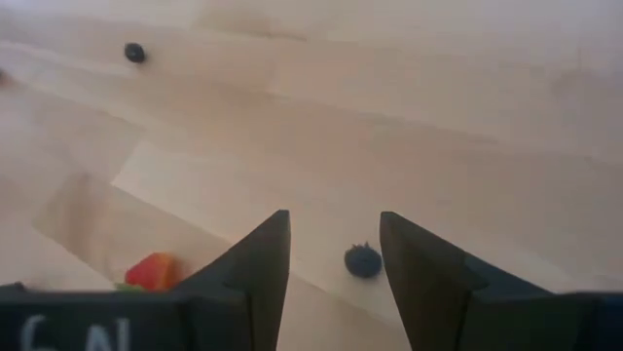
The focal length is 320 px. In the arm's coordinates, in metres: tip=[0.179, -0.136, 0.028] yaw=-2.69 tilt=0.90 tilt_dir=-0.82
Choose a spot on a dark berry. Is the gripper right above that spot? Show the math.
Dark berry: at (362, 260)
Where the gripper would land: (362, 252)
Error right in the image ≈ 0.000 m
Error up in the image ≈ -0.003 m
Image right, in the arm's axes = (cos(yaw), sin(yaw)) = (cos(-2.69), sin(-2.69)) = (-0.900, -0.436)
Image up, in the arm's axes = (-sin(yaw), cos(yaw)) = (0.436, -0.900)
Move = error right × image right + error up × image up = 0.000 × (-0.900, -0.436) + (-0.003) × (0.436, -0.900) = (-0.001, 0.003) m
Goal = tip + move = (0.179, -0.136) + (-0.001, 0.003) = (0.178, -0.133) m
Length of the move = √((-0.001)² + 0.003²) = 0.003 m
Lined up (within 0.02 m)? 0.003 < 0.02, so yes
